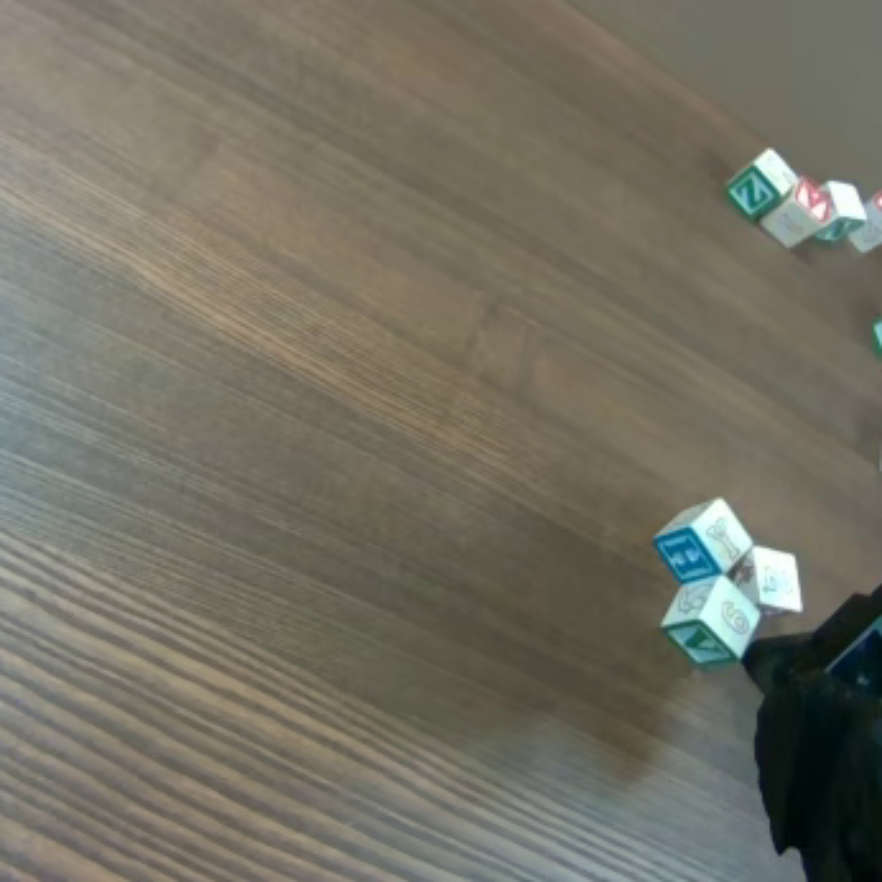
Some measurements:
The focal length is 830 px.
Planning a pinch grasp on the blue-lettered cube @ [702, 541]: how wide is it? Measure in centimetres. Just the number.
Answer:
4.0
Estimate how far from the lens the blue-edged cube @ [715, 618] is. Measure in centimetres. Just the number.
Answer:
39.0
